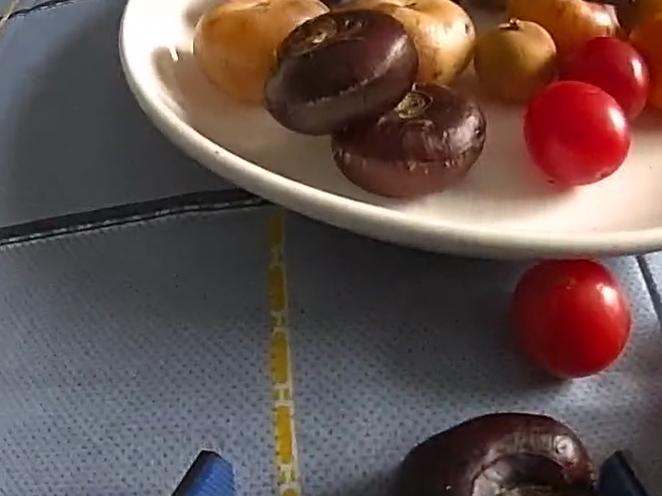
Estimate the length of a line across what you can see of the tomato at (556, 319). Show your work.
Actual size ≈ 2.9 cm
Opposite edges: (511, 321), (631, 317)
Apparent size = √((631 - 511)² + (321 - 317)²) = 120 px
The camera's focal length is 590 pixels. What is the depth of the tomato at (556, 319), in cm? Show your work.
Distance = focal length × actual size / apparent size = 590 × 2.9 / 120 = 14.3 cm
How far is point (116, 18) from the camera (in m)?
0.226
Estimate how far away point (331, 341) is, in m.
0.150
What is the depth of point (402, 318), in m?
0.155
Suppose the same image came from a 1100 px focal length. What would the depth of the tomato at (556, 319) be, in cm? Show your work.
Distance = focal length × actual size / apparent size = 1100 × 2.9 / 120 = 26.6 cm
